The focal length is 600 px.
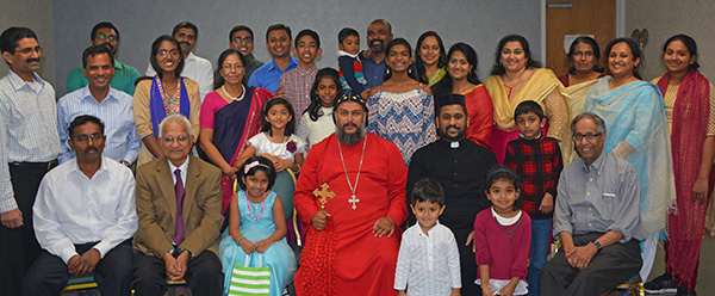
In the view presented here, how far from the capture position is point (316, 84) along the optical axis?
4.71 m

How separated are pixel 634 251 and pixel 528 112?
1.09 m

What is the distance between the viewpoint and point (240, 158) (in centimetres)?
449

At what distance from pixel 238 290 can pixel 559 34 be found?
647 cm

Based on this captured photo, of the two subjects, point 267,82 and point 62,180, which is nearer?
point 62,180

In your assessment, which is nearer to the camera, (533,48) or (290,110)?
(290,110)

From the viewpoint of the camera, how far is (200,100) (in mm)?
4883

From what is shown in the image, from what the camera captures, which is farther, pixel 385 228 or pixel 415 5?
pixel 415 5

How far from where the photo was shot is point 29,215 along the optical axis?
4.06 meters

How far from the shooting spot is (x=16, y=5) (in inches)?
279

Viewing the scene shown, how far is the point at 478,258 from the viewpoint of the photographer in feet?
12.1

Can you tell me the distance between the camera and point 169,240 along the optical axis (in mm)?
3941

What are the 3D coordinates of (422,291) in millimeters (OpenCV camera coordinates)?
(392, 867, 3621)

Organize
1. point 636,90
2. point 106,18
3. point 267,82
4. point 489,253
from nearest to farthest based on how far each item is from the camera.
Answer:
1. point 489,253
2. point 636,90
3. point 267,82
4. point 106,18

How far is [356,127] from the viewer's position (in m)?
4.16

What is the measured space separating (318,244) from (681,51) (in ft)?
10.1

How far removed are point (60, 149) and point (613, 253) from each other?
3738 mm

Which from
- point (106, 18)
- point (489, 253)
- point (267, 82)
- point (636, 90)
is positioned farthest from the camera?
point (106, 18)

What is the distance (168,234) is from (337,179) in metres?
1.18

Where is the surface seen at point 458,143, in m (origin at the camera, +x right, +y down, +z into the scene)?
(0.69, -0.03, 4.13)

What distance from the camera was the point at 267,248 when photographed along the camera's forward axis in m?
3.92

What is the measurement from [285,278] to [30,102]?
2104 mm

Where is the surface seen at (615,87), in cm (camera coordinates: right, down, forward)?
(193, -45, 450)
